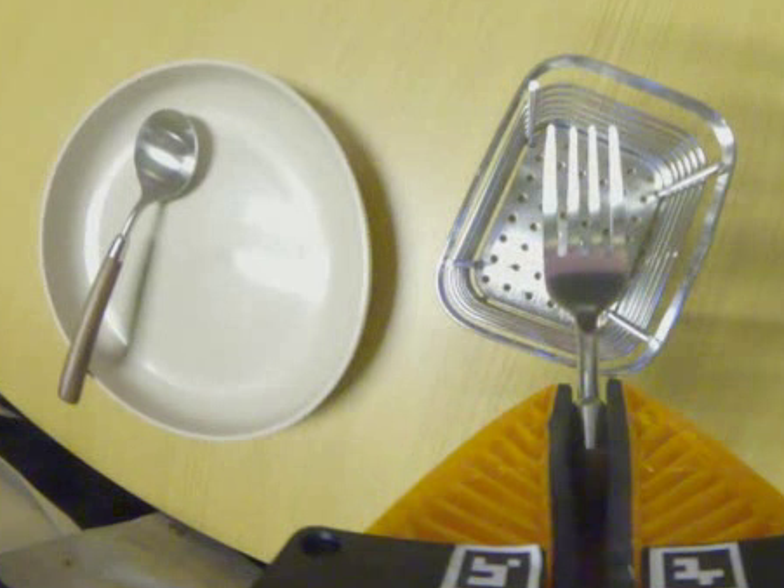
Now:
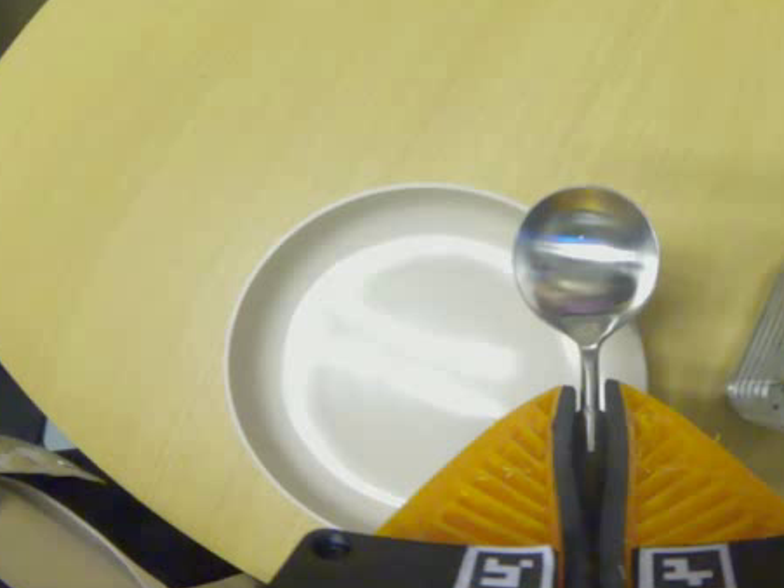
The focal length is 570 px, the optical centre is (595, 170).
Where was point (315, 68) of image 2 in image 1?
out of view
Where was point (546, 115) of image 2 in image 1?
out of view
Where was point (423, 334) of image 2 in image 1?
[200, 225]
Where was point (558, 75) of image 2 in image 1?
out of view
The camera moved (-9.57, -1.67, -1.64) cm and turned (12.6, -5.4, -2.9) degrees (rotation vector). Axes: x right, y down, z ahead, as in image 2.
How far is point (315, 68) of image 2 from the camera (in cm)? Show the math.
Match in image 1: out of view, so can't triangulate
Depth by eye ≈ 33.7 cm
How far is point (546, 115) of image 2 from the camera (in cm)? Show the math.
Match in image 1: out of view, so can't triangulate
Depth by eye ≈ 32.7 cm
